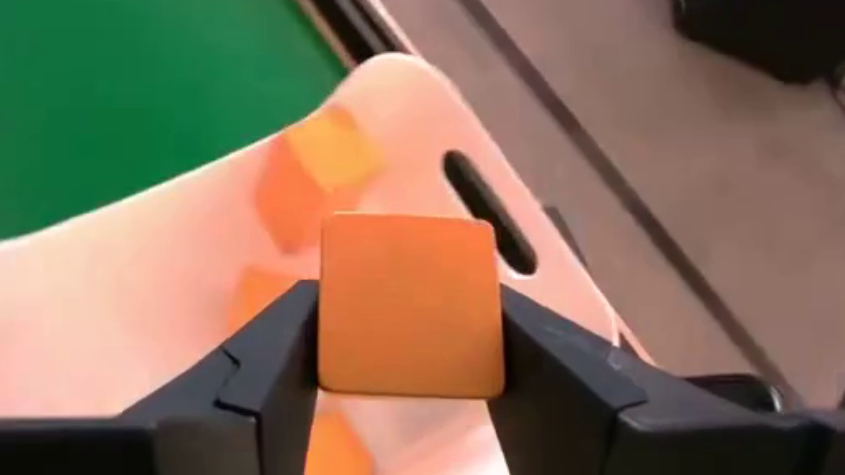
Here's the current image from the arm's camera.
What width must the gripper clear to close on the orange block (centimeters)? Roughly is fine. Answer in JSON.
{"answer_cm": 3}
distance camera the white tray
I need it in centimeters. Roughly is fine. Answer in JSON.
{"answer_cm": 18}
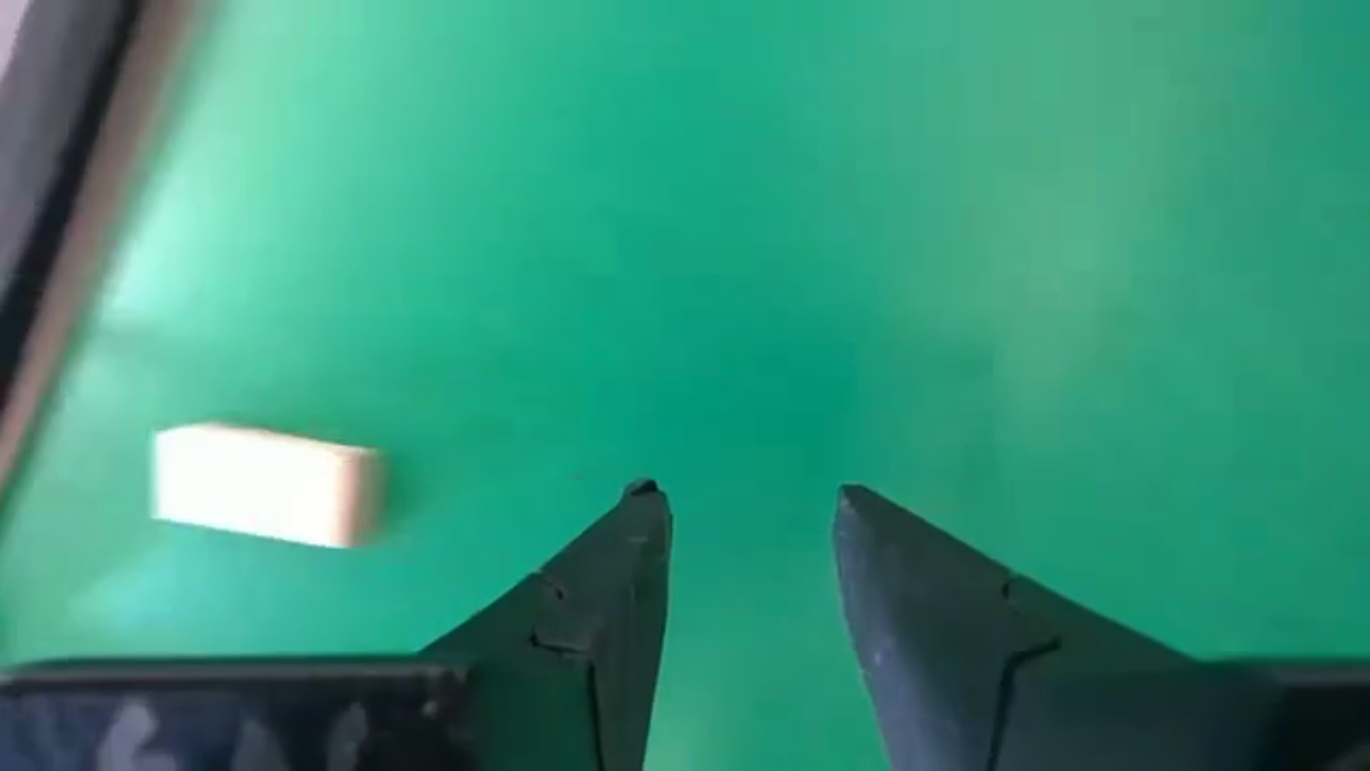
What width must the gripper clear to close on the pale tan block (centimeters)? Roughly is fine. Answer in JSON.
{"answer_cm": 4}
distance camera the pale tan block
I need it in centimeters. Roughly is fine. Answer in JSON.
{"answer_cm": 23}
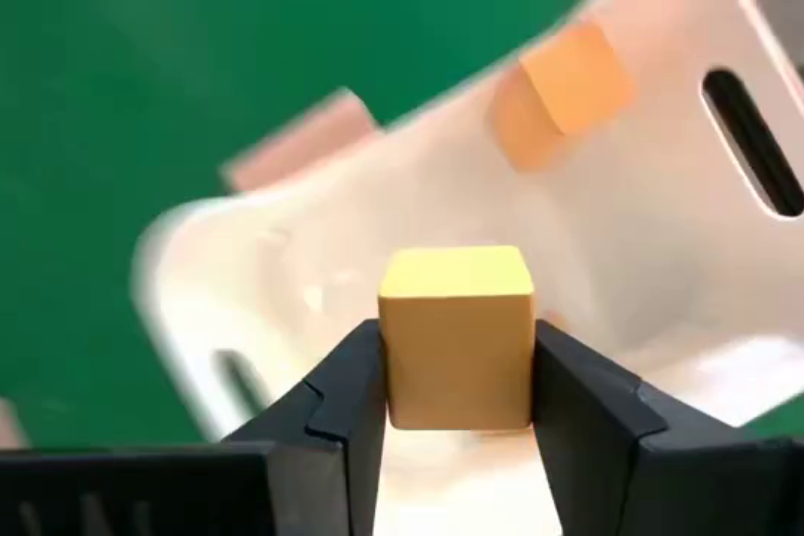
What width must the gripper clear to close on the orange-yellow block (centimeters)? Roughly is fine. Answer in JSON.
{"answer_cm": 3}
distance camera the orange-yellow block
I need it in centimeters. Roughly is fine. Answer in JSON.
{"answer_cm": 9}
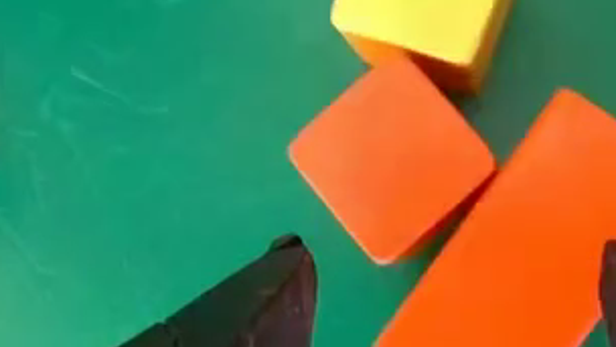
What width must the gripper clear to close on the red cube (centimeters)? Roughly is fine. Answer in JSON.
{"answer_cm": 3}
distance camera the long red bar
I need it in centimeters. Roughly is fine. Answer in JSON.
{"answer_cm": 11}
